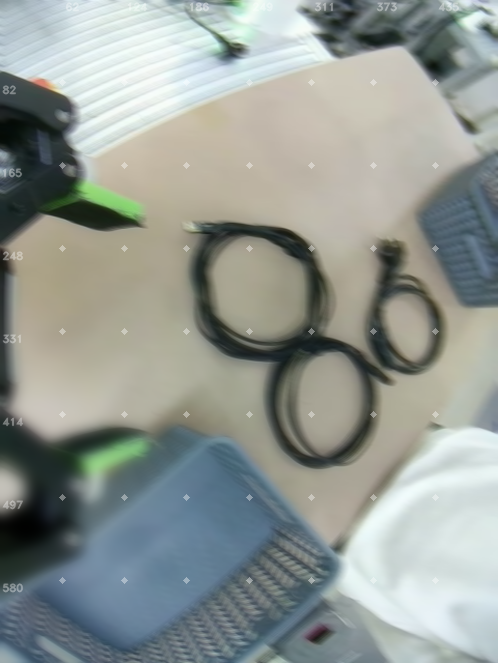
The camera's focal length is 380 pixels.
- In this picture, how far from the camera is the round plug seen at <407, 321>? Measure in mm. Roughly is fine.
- 541 millimeters
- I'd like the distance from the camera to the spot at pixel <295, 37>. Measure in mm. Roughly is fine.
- 678 millimeters
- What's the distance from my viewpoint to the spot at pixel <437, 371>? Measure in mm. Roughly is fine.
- 565 millimeters
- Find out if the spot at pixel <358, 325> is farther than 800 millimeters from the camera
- No
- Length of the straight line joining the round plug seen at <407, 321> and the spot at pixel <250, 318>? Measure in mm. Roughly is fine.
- 266 millimeters
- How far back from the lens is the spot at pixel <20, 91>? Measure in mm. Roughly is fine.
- 64 millimeters
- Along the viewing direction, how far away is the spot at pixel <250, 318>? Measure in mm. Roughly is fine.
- 439 millimeters
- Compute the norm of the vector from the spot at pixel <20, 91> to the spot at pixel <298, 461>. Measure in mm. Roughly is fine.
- 453 millimeters
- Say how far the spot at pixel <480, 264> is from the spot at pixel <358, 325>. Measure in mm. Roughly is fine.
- 247 millimeters
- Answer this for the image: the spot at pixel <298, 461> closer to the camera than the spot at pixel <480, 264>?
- Yes
